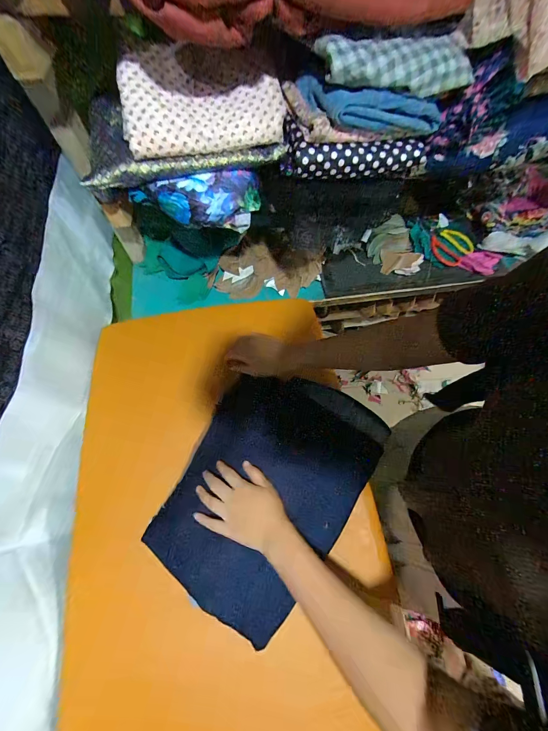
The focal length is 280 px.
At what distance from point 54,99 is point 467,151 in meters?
0.734

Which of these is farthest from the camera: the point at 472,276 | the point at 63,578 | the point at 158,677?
the point at 472,276

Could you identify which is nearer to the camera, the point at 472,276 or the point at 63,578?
the point at 63,578

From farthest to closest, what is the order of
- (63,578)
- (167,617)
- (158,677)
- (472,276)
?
(472,276) > (167,617) > (158,677) > (63,578)

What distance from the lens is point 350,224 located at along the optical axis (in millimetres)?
671

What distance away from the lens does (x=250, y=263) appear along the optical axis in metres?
0.791

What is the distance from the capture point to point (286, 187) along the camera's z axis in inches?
21.45

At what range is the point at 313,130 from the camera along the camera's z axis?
43.7 cm

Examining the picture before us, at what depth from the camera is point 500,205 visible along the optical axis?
2.801 ft

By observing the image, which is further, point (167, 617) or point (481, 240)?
point (481, 240)

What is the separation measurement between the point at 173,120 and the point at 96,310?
1.361ft

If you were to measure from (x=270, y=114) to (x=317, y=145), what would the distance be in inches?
3.49

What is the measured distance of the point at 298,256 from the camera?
2.600ft

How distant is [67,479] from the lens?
519mm

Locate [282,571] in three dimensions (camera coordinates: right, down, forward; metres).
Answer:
(0.010, 0.245, 0.338)

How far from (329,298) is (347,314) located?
9.93 inches

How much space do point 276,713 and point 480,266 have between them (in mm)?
1097

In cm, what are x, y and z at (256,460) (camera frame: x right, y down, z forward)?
(-2.8, 15.8, 47.3)

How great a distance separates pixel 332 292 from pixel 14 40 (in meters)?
0.669

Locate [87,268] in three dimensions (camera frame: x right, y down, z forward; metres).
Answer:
(-0.430, -0.223, 0.655)

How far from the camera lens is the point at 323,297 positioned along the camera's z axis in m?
0.773

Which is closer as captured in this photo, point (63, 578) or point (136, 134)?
point (136, 134)

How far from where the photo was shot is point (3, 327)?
395mm
